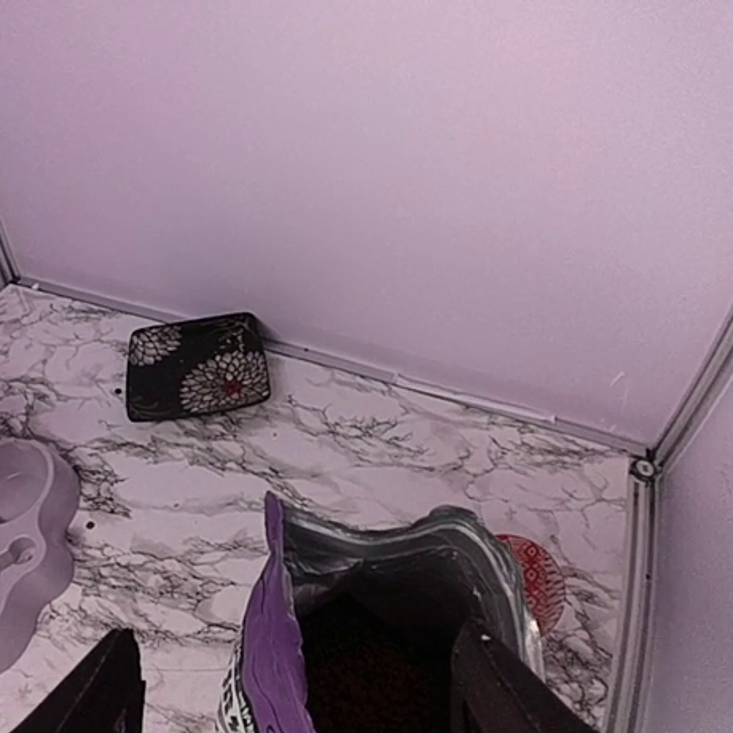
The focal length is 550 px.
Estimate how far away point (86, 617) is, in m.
0.516
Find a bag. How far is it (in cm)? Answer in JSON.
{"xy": [402, 588], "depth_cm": 30.8}
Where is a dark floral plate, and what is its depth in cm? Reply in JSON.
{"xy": [199, 367], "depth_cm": 77.1}
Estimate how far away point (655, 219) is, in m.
0.476
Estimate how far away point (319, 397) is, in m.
0.733
